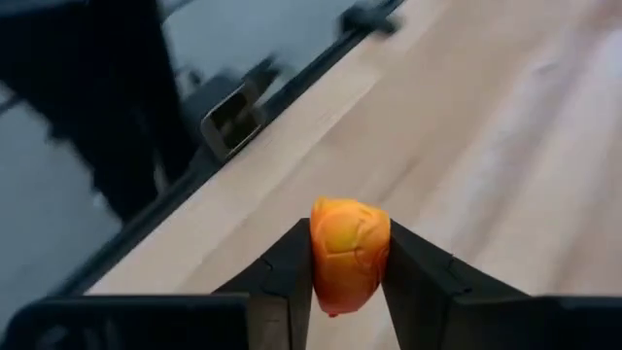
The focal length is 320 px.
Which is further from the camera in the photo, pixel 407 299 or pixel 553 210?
pixel 553 210

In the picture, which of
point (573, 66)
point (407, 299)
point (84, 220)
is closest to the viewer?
point (407, 299)

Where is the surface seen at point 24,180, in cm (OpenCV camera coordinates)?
(-104.9, 1.0, 113.0)

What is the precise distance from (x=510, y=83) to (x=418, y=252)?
0.834ft

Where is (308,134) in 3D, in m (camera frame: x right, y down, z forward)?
(-0.003, -0.034, 0.250)

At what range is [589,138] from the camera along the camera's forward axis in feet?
0.755

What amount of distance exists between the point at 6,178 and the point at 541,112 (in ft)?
5.208

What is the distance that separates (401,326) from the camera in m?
0.081

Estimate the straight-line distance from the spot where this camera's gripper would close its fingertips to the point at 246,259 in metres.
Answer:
0.113

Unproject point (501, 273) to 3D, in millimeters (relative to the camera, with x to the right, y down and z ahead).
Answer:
(114, 58, 187)

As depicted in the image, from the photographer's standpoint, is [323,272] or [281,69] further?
[281,69]

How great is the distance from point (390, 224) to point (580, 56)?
0.997 feet

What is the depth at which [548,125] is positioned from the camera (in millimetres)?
238

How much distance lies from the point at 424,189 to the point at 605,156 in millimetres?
134

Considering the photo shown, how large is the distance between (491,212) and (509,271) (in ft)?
0.128

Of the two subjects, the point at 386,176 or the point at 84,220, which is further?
the point at 84,220

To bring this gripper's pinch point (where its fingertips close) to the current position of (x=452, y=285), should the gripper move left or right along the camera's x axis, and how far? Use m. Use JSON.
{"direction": "right", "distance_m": 0.017}

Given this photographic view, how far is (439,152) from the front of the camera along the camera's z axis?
23.3 centimetres

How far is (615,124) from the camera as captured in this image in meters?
0.234

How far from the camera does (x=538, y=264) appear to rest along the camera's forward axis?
0.188m

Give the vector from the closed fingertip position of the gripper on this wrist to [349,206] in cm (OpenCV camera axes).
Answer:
(0.0, -1.0, -1.9)

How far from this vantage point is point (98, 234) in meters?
0.983

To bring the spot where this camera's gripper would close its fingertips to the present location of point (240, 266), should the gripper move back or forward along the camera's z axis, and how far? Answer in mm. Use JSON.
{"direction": "forward", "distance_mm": 91}

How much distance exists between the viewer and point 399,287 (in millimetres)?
81

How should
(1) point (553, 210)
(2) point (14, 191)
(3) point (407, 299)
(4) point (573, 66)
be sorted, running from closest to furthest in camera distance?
(3) point (407, 299), (1) point (553, 210), (4) point (573, 66), (2) point (14, 191)

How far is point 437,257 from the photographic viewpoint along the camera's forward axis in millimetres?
74

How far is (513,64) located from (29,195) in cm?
144.9
